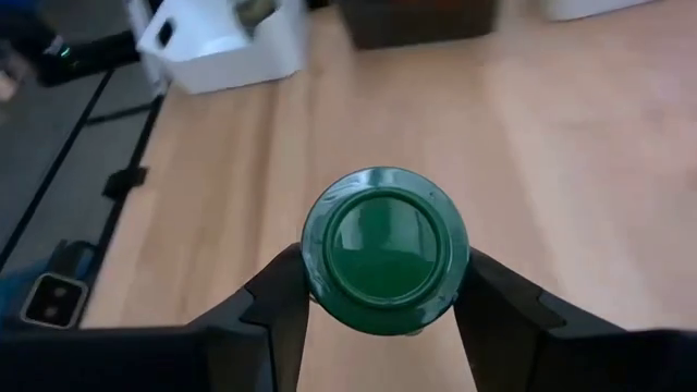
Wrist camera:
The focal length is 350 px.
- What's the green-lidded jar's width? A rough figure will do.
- Probably around 41 millimetres.
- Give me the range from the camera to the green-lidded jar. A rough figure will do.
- Its depth is about 87 millimetres.
